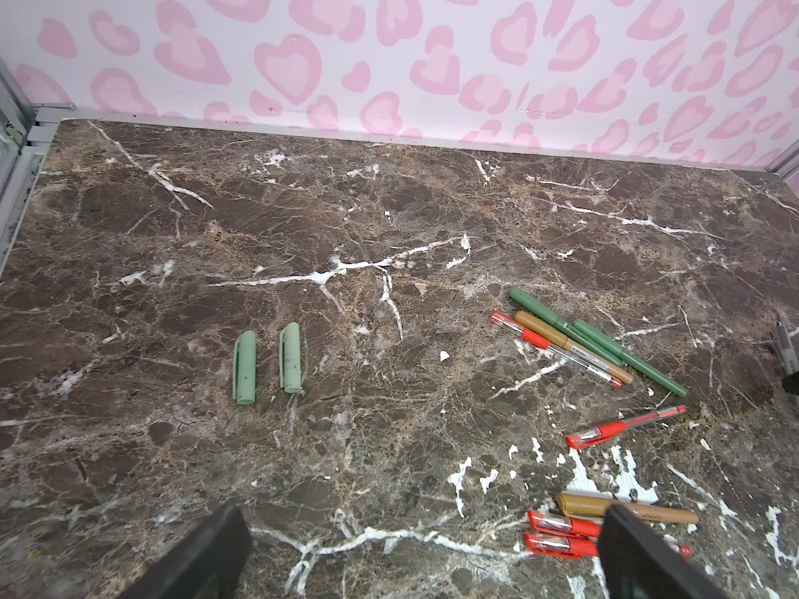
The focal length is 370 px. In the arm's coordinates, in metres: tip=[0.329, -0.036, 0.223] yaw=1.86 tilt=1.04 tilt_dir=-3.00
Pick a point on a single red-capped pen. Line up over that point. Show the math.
Single red-capped pen: pixel (623, 426)
Going straight down, the gripper lands at: (353, 544)
Error right in the picture ≈ 0.250 m
Error up in the picture ≈ 0.093 m
Picture right, in the arm's axes = (cos(yaw), sin(yaw)) = (cos(1.86), sin(1.86)) = (-0.285, 0.958)
Picture up, in the arm's axes = (-sin(yaw), cos(yaw)) = (-0.958, -0.285)
Move = error right × picture right + error up × picture up = 0.250 × (-0.285, 0.958) + 0.093 × (-0.958, -0.285) = (-0.160, 0.213) m
Goal = tip + move = (0.329, -0.036) + (-0.160, 0.213) = (0.169, 0.177) m
Distance to move = √((-0.160)² + 0.213²) = 0.266 m
Lined up before the move (within 0.02 m)? 0.266 ≥ 0.02, so no
